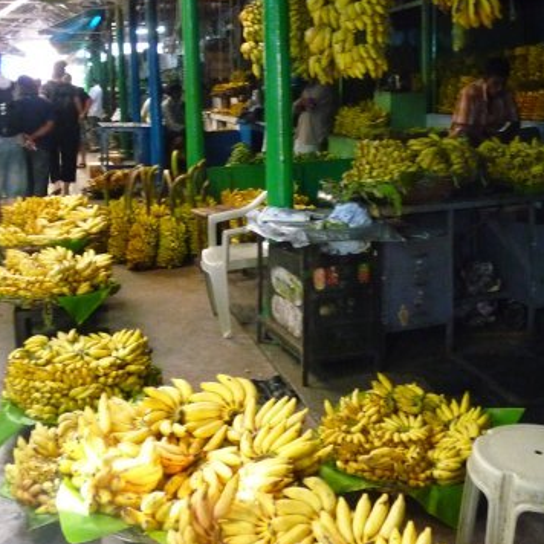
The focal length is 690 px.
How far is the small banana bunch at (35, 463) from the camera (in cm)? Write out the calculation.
Edge pixels: (39, 424), (26, 508)
Real size ≈ 37.9 cm
Size in the image = √((39 − 26)² + (508 − 424)²) = 85 px
Distance from the camera = focal length × real size ÷ size in the image = 690 × 37.9 ÷ 85 = 307.7 cm
